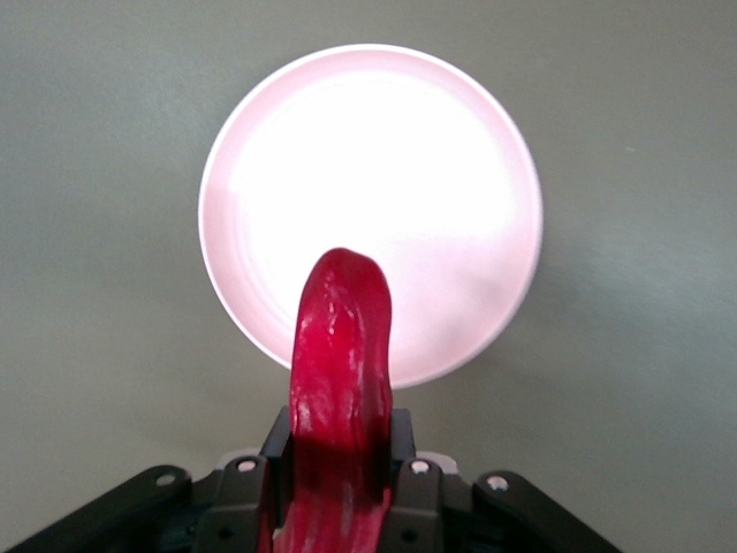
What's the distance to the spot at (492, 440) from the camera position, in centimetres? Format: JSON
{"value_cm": 30.7}

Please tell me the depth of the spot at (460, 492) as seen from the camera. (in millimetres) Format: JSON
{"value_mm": 114}

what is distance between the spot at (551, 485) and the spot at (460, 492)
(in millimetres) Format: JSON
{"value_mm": 240}

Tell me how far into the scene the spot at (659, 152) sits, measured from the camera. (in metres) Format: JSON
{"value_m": 0.271}

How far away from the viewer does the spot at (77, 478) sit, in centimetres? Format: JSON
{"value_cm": 32.4}

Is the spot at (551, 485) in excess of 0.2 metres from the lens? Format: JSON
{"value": true}

